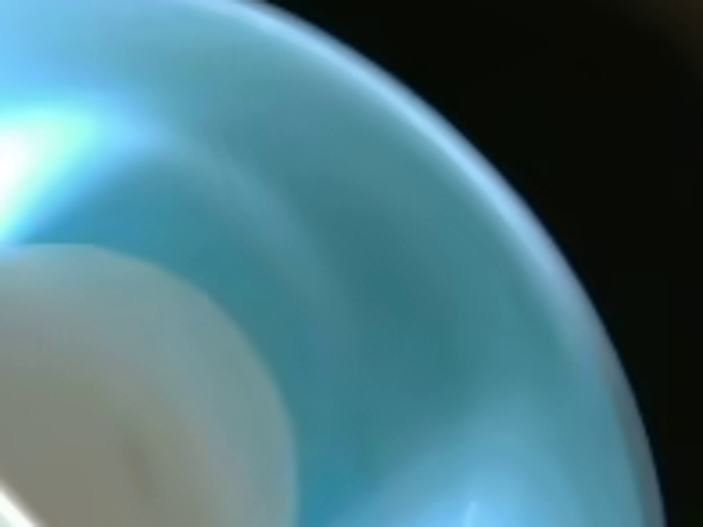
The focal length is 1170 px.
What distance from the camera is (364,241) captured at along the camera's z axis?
0.512 ft

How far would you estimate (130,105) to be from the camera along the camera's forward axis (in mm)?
152

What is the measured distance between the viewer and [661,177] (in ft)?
0.464

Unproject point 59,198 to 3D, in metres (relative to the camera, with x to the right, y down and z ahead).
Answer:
(-0.040, -0.009, 0.158)

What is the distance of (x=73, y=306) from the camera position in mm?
144

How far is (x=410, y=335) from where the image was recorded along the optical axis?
156 mm

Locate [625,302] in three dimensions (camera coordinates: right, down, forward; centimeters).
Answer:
(3.2, 0.5, 14.4)

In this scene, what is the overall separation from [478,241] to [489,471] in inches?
1.28

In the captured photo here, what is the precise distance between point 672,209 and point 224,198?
0.183 feet

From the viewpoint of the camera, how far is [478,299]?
15.1 cm

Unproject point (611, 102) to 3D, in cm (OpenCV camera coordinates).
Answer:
(2.9, -1.8, 14.1)

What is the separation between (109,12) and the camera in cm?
13.9

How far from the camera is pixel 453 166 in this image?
140mm

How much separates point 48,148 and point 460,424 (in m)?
0.066

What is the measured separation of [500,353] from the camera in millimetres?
153

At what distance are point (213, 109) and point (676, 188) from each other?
5.7cm
